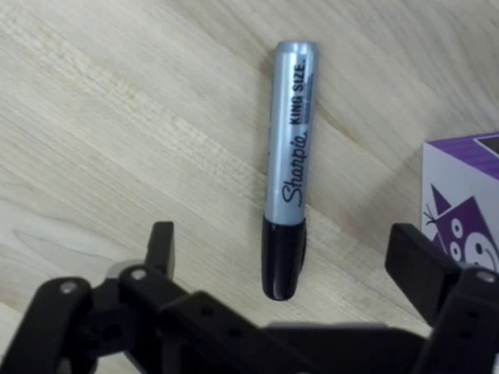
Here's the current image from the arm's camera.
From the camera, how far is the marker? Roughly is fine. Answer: 0.18 meters from the camera.
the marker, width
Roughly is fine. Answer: I'd put it at 0.02 meters.
